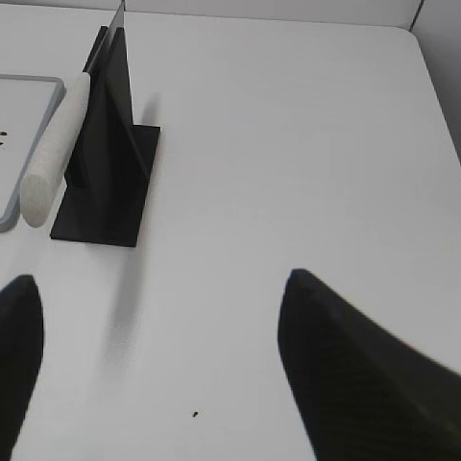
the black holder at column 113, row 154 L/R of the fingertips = left
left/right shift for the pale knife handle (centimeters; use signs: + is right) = -6.4
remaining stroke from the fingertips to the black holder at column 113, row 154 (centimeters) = 29.7
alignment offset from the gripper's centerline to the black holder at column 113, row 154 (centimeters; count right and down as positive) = [-3.8, 5.0]
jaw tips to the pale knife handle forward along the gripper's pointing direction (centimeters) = 15.1
